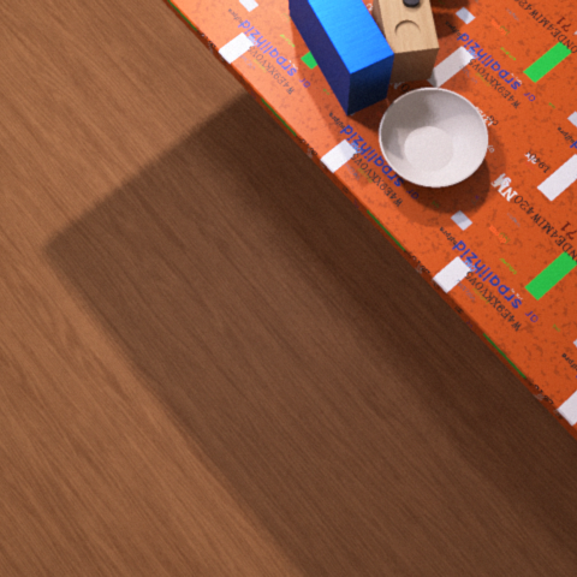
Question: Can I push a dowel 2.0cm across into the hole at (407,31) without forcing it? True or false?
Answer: True

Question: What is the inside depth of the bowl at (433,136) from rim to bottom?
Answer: 3.2cm

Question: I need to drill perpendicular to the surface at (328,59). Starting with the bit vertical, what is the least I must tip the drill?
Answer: 90°

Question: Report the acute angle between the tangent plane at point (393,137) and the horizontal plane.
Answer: 39°

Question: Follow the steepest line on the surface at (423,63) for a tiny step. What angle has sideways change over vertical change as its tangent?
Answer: 0°

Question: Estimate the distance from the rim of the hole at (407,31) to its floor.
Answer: 0.3cm

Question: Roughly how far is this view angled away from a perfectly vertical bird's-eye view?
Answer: 15°

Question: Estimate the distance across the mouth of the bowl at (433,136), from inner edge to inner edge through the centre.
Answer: 12.1cm

